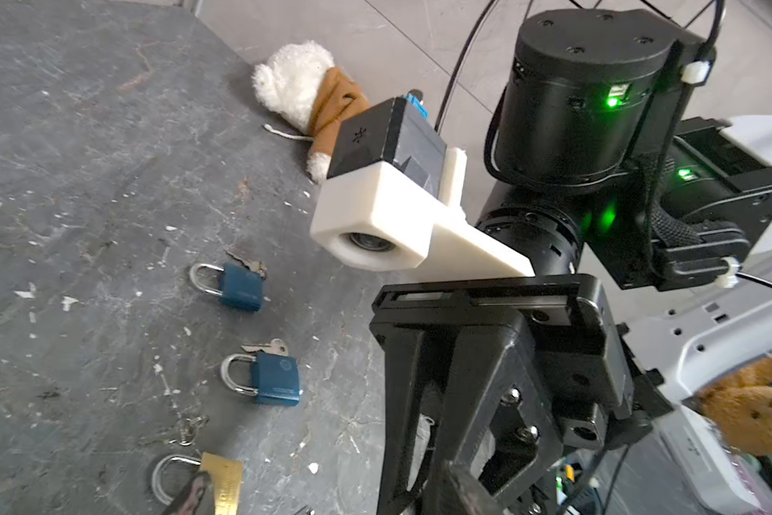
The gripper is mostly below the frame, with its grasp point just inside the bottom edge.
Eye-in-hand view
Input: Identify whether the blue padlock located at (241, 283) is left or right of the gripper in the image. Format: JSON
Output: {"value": "left"}
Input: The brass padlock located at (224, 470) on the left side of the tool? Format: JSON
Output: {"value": true}
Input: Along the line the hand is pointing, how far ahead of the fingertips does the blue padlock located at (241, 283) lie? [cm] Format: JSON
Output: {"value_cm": 25.0}
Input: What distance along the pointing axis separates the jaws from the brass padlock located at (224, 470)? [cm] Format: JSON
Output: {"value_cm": 11.4}
